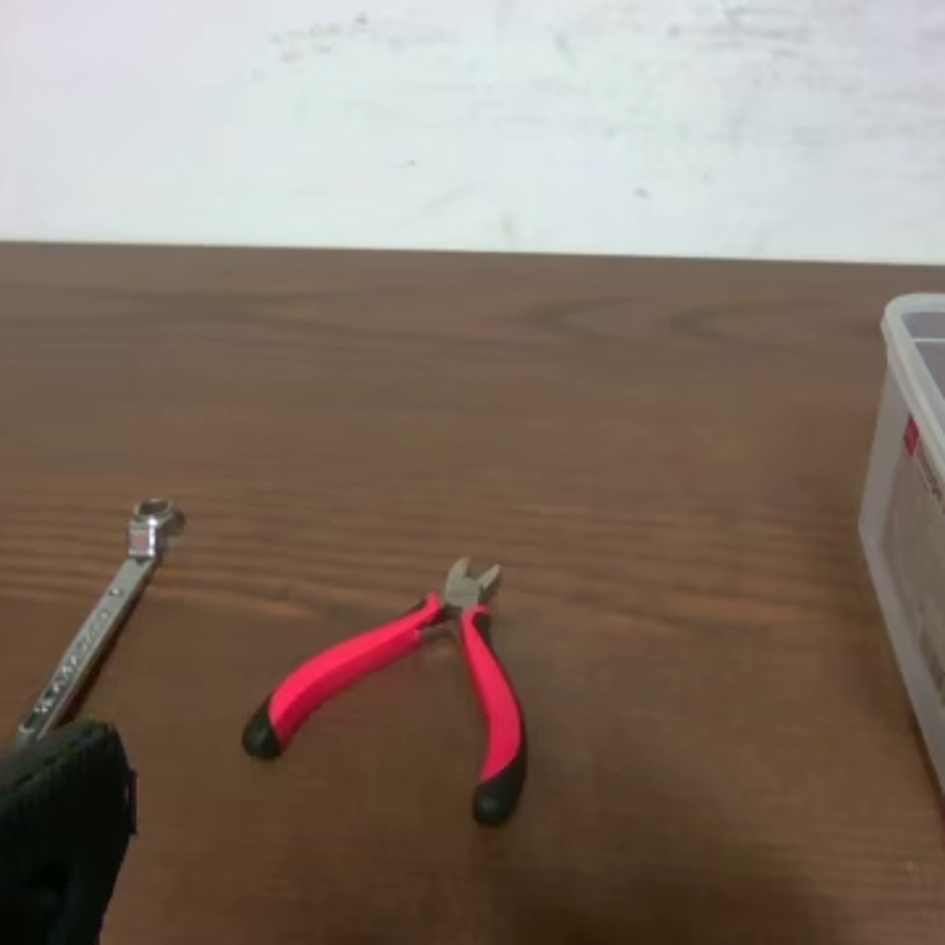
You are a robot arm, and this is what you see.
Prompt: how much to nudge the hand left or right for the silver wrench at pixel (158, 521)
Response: Left: 6.2 inches.

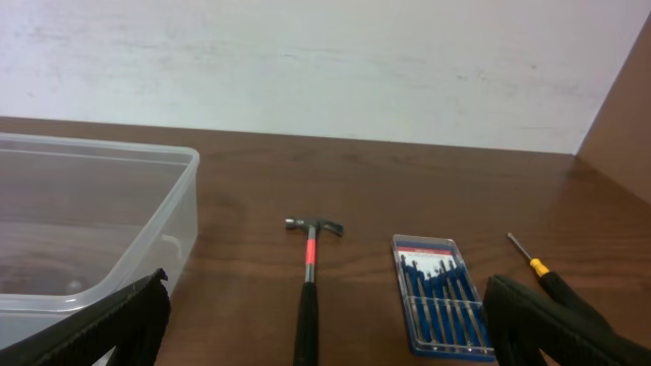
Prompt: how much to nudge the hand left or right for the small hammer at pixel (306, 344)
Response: Left: 0.5 inches.

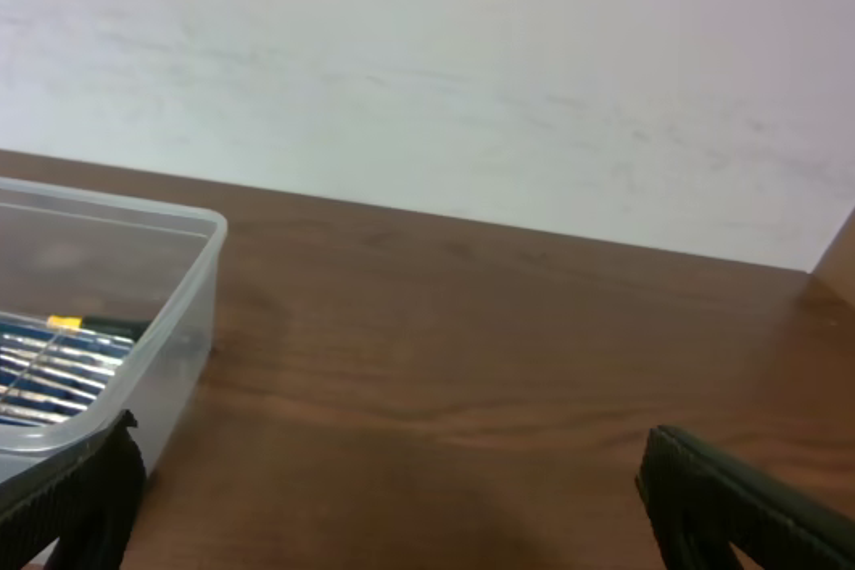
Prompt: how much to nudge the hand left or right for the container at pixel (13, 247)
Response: Left: 9.3 inches.

